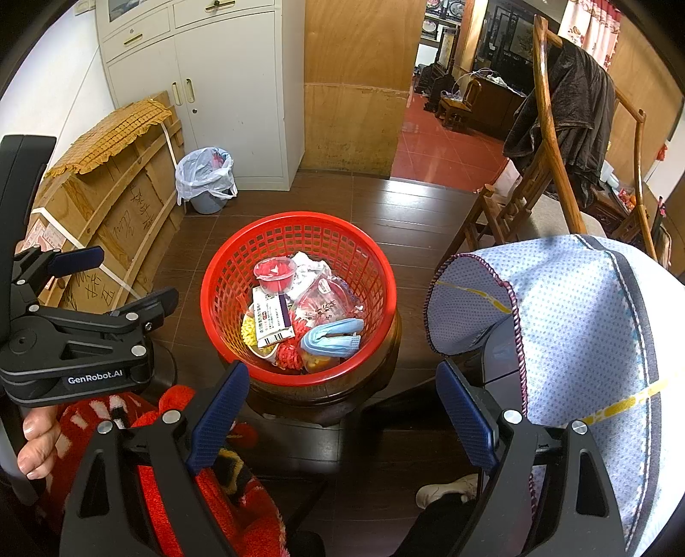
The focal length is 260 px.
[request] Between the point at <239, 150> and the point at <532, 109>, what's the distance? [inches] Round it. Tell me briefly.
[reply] Taking depth into account, the point at <239, 150> and the point at <532, 109> are 43 in apart.
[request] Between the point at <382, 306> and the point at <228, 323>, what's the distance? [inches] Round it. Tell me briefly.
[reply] Taking depth into account, the point at <382, 306> and the point at <228, 323> are 7 in apart.
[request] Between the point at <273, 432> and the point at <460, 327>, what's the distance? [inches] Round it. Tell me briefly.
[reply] Taking depth into account, the point at <273, 432> and the point at <460, 327> are 28 in apart.
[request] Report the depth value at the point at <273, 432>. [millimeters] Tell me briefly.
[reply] The point at <273, 432> sits 696 mm from the camera.
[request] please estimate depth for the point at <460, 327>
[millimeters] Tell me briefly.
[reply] The point at <460, 327> appears at a camera distance of 183 mm.
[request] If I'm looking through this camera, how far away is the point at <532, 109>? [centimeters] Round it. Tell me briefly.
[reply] The point at <532, 109> appears at a camera distance of 42 cm.
